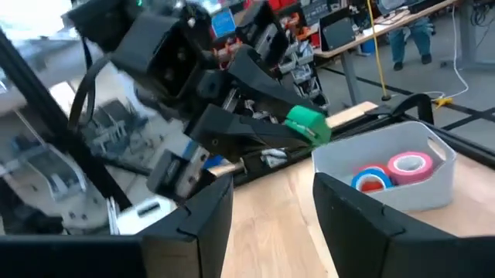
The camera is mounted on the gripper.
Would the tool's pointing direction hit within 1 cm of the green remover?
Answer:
nope
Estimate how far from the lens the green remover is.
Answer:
about 15.4 cm
